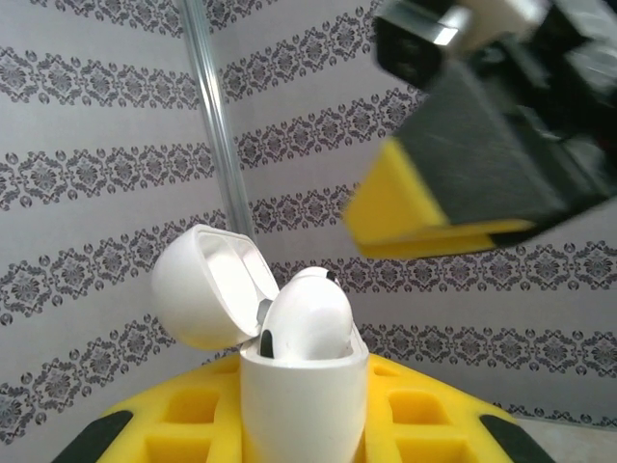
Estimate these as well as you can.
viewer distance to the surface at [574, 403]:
22.3 inches.
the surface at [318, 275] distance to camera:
2.7 inches.
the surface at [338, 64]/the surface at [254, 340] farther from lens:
The surface at [338, 64].
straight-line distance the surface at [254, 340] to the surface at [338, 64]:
25.2 inches.
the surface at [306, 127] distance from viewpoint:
26.9 inches.
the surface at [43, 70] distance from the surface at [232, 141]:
13.2 inches.
